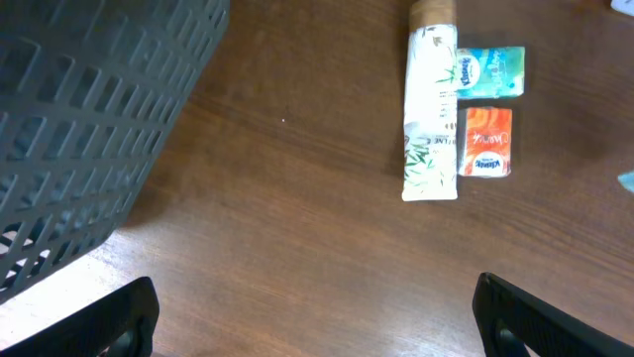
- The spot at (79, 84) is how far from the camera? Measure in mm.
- 192 mm
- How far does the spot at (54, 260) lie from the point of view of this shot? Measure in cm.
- 26.7 cm
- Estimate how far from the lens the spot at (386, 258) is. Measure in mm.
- 383 mm
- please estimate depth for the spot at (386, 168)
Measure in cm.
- 37.7 cm
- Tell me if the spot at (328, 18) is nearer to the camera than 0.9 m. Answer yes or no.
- yes
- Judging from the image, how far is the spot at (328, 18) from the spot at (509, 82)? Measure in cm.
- 21.2 cm
